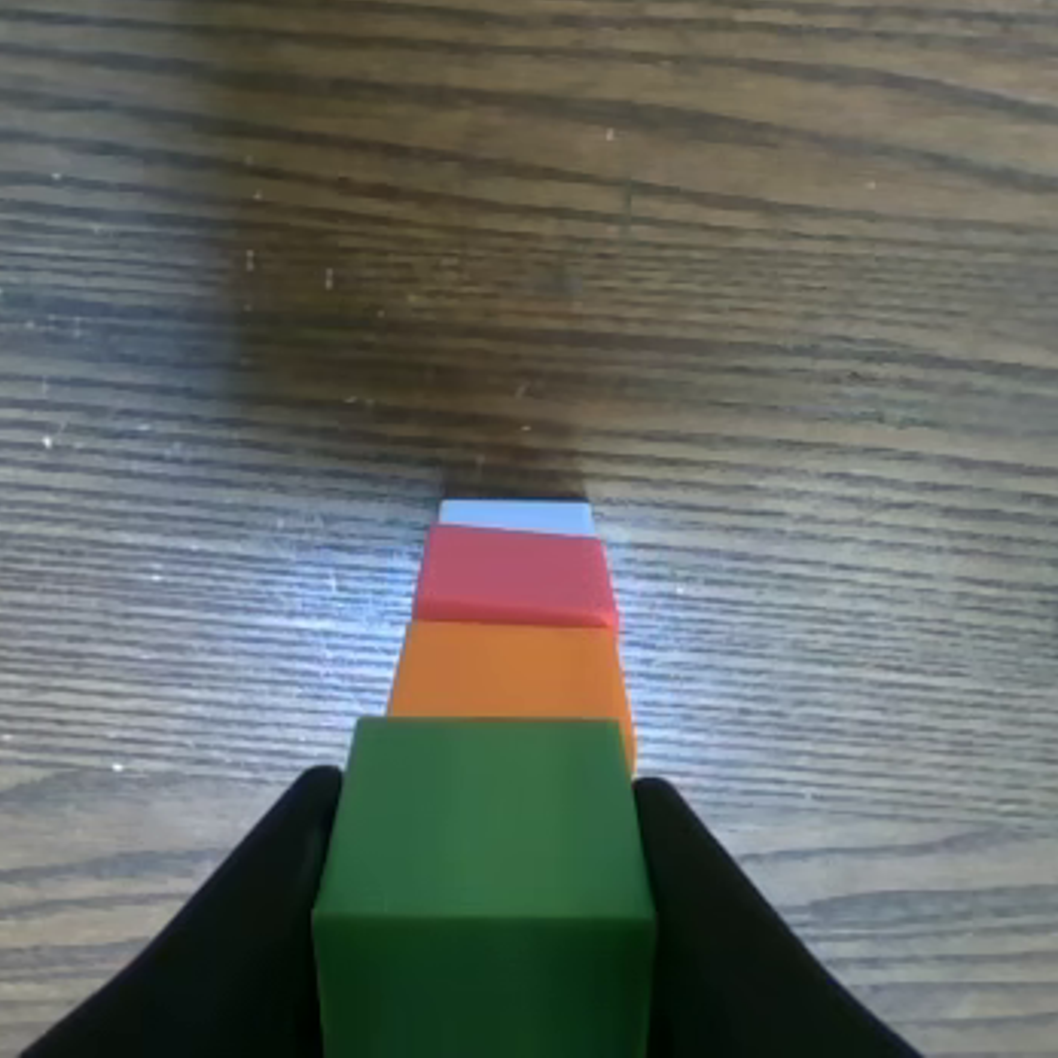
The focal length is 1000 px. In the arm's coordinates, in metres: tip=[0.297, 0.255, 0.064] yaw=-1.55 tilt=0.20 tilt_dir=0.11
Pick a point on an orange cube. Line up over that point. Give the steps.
Orange cube: at (480, 672)
Going straight down, the gripper lands at: (483, 825)
Error right in the picture ≈ -0.002 m
Error up in the picture ≈ 0.010 m
Picture right, in the arm's axes = (cos(yaw), sin(yaw)) = (cos(-1.55), sin(-1.55)) = (0.021, -1.000)
Picture up, in the arm's axes = (-sin(yaw), cos(yaw)) = (1.000, 0.021)
Move = error right × picture right + error up × picture up = -0.002 × (0.021, -1.000) + 0.010 × (1.000, 0.021) = (0.010, 0.002) m
Goal = tip + move = (0.297, 0.255) + (0.010, 0.002) = (0.307, 0.257) m
Length of the move = √(0.010² + 0.002²) = 0.010 m
Already lined up (within 0.02 m)? 0.010 < 0.02, so yes
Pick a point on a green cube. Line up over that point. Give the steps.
Green cube: at (480, 904)
Going straight down, the gripper lands at: (483, 825)
Error right in the picture ≈ 0.000 m
Error up in the picture ≈ 0.008 m (measured in the arm's xy plane; from this camera angle, the point appears below the landing spot)
Picture right, in the arm's axes = (cos(yaw), sin(yaw)) = (cos(-1.55), sin(-1.55)) = (0.021, -1.000)
Picture up, in the arm's axes = (-sin(yaw), cos(yaw)) = (1.000, 0.021)
Move = error right × picture right + error up × picture up = 0.000 × (0.021, -1.000) + 0.008 × (1.000, 0.021) = (0.008, 0.000) m
Goal = tip + move = (0.297, 0.255) + (0.008, 0.000) = (0.305, 0.255) m
Length of the move = √(0.008² + 0.000²) = 0.008 m
Already lined up (within 0.02 m)? 0.008 < 0.02, so yes
